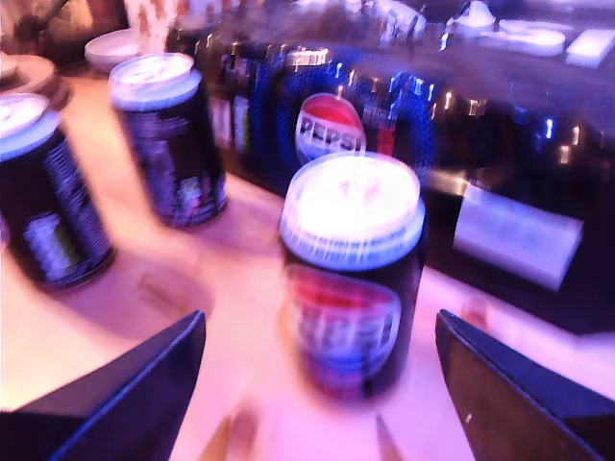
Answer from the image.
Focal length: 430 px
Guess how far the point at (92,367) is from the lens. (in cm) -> ~25.1 centimeters
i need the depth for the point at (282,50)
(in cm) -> ~30.5 centimeters
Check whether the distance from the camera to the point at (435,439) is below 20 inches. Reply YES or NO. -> YES
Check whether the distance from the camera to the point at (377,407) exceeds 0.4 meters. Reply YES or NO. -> NO
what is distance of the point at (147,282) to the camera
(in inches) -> ~11.9 inches
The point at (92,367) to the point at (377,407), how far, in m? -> ~0.162 meters
